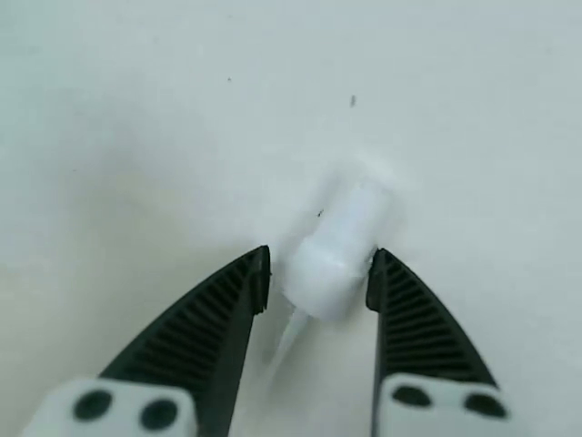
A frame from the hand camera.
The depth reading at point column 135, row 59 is 0.148 metres.
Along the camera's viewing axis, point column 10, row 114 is 0.155 metres out.
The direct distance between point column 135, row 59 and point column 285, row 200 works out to 0.074 metres.
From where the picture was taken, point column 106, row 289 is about 0.163 metres away.
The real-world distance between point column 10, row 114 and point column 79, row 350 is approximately 0.096 metres.
